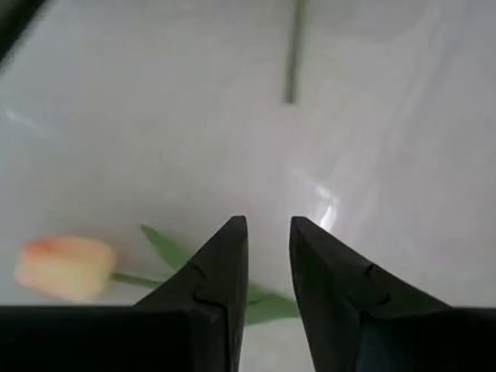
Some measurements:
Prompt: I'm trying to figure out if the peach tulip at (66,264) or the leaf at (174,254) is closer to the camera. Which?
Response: The peach tulip.

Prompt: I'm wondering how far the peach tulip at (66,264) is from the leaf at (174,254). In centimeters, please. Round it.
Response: Around 6 centimeters.

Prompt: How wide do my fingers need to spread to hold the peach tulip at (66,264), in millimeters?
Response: Around 44 millimeters.

